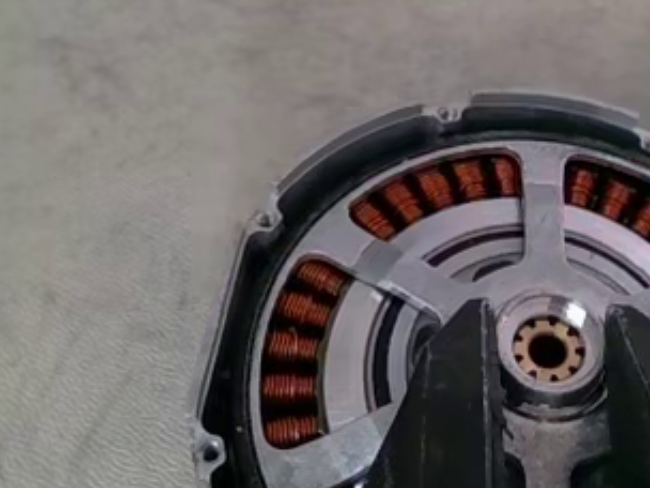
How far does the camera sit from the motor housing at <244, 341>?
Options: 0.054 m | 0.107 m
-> 0.107 m
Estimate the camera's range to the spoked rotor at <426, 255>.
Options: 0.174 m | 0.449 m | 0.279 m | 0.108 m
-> 0.108 m
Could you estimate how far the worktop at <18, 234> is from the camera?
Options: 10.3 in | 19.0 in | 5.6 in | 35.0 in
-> 5.6 in
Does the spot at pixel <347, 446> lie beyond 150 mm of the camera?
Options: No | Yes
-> No
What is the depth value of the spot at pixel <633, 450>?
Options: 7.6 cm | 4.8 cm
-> 7.6 cm
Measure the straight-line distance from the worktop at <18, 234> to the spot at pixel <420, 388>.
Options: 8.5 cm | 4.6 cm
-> 8.5 cm
